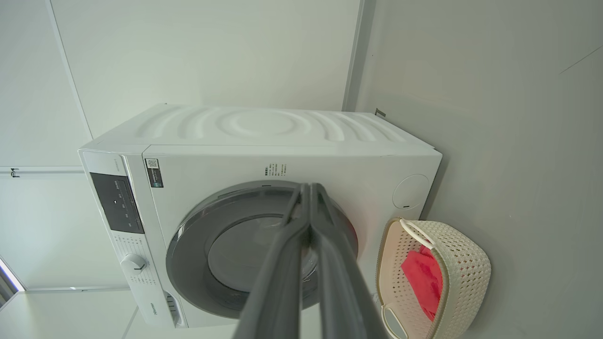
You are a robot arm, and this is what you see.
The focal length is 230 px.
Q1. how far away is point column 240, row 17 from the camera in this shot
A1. Roughly 72.4 centimeters from the viewpoint.

